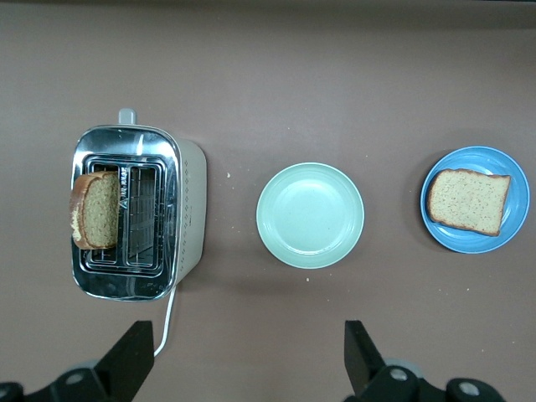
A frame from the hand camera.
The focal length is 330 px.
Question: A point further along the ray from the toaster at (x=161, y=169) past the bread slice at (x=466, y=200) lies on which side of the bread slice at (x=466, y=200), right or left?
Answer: right

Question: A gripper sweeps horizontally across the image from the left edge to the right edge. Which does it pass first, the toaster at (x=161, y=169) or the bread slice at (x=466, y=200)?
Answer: the toaster

